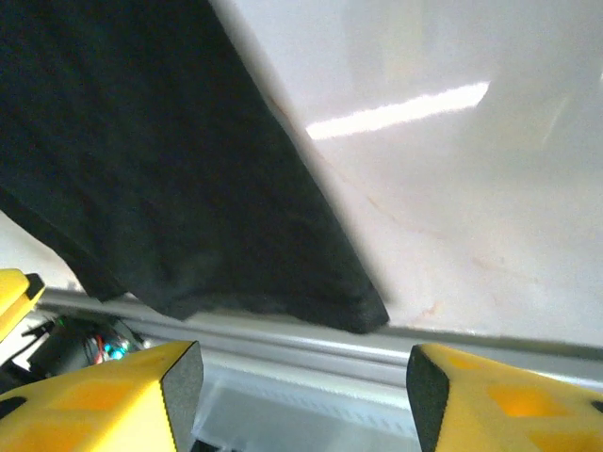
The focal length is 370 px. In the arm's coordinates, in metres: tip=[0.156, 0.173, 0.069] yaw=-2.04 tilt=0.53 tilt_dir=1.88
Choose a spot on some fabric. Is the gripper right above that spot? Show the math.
Fabric: pixel (152, 167)
Spot straight below the gripper: (369, 208)
Error right in the picture ≈ -0.091 m
Error up in the picture ≈ -0.006 m (as if seen from straight overhead; perspective puts the point's pixel above the landing spot)
Picture right, in the arm's axes = (cos(yaw), sin(yaw)) = (cos(-2.04), sin(-2.04)) = (-0.452, -0.892)
Picture up, in the arm's axes = (-sin(yaw), cos(yaw)) = (0.892, -0.452)
Move = error right × picture right + error up × picture up = -0.091 × (-0.452, -0.892) + (-0.006) × (0.892, -0.452) = (0.036, 0.084) m
Target = tip + move = (0.156, 0.173) + (0.036, 0.084) = (0.192, 0.257) m
Length of the move = √(0.036² + 0.084²) = 0.091 m
Lined up (within 0.02 m)? 0.091 ≥ 0.02, so no
